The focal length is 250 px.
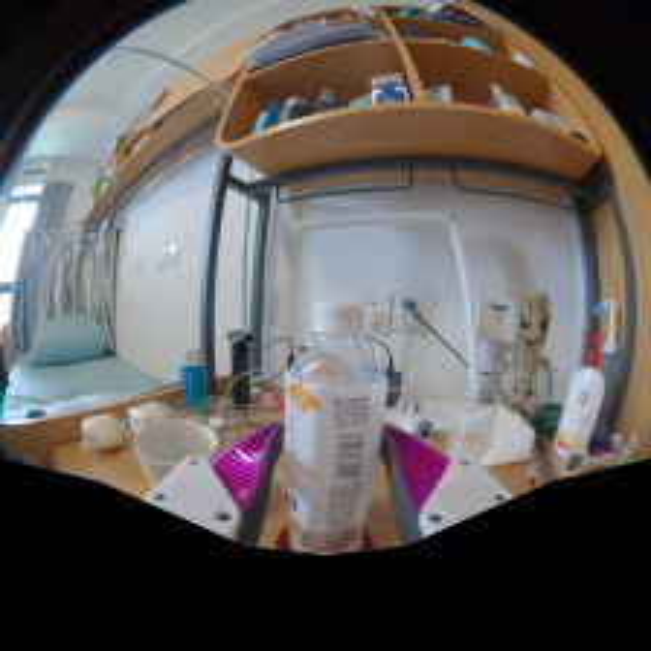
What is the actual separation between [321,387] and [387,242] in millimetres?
491

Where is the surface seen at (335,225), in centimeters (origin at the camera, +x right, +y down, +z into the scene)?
(1.7, -19.5, 47.5)

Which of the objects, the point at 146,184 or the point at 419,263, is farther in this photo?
the point at 146,184

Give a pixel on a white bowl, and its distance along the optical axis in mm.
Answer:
(172,443), 219 mm

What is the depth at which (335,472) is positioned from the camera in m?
0.107

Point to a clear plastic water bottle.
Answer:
(332, 422)

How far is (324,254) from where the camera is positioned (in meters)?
0.591

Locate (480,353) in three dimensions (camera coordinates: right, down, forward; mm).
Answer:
(319, 60, 456)

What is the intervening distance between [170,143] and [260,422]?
112.4 centimetres

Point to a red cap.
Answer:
(591, 356)

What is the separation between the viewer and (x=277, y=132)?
0.332 meters

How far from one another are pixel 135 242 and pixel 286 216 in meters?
1.049

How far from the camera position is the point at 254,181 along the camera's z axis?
511mm

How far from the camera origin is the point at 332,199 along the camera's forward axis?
57.5 cm

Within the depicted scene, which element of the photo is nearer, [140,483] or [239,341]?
[140,483]

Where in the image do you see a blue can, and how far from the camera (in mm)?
[196,379], 400 mm

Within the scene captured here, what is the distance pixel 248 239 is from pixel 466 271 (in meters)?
0.561

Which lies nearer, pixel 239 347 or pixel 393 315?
pixel 239 347

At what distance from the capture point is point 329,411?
105 millimetres

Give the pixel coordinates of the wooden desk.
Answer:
(74,454)

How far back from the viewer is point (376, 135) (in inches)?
13.13

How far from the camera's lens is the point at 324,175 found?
18.16 inches
